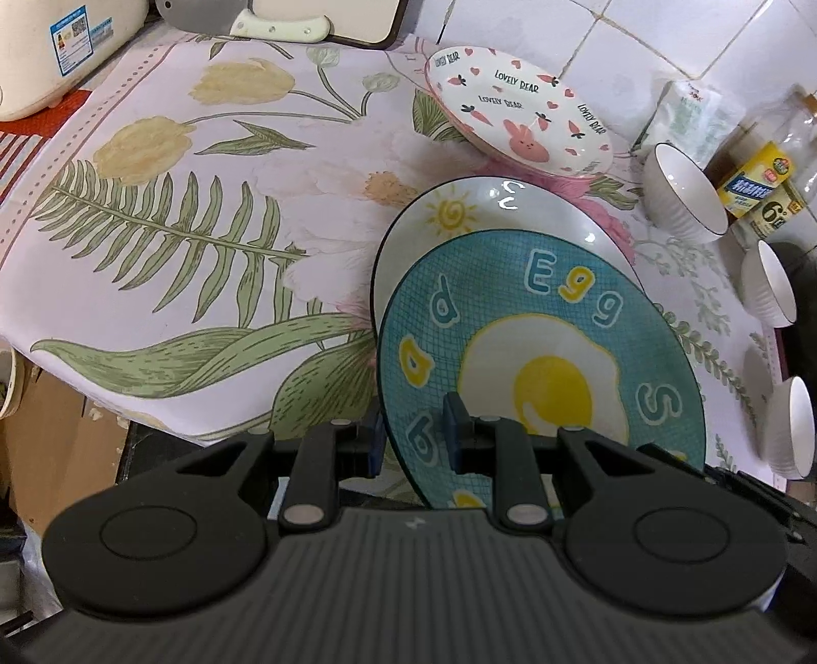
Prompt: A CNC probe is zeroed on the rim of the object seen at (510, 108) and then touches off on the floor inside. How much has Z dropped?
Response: about 1.0 inches

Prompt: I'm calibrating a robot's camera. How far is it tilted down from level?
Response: about 66 deg

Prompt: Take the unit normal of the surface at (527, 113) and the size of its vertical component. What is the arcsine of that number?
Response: about 89 deg

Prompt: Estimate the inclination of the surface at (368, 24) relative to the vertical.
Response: about 11 deg

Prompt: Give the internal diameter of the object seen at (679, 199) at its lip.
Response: about 4.3 inches

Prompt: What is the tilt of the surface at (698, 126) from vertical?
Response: about 25 deg

